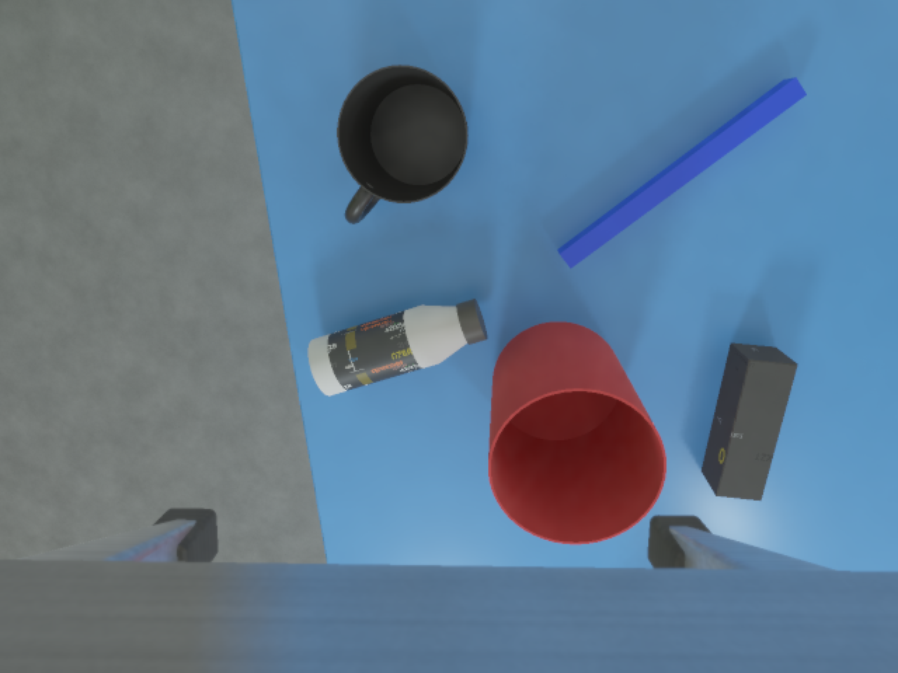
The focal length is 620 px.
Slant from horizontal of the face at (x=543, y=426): 0°
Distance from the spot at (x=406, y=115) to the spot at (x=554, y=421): 245 mm
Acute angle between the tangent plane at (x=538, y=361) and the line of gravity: 1°
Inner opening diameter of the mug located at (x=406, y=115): 71 mm
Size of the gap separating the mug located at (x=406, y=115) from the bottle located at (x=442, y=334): 70 mm
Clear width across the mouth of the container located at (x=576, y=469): 95 mm
